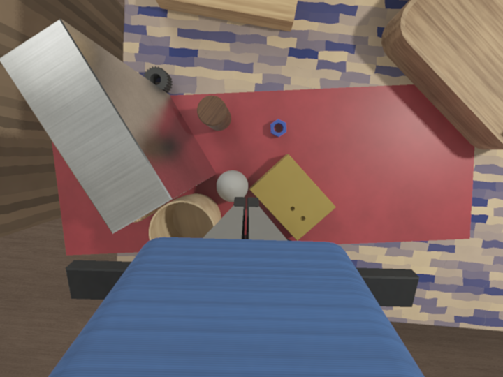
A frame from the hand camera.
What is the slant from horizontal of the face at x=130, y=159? 0°
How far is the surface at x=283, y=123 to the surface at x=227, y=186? 10.7 centimetres
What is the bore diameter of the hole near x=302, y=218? 0.7 centimetres
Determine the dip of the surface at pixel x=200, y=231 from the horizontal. 0°
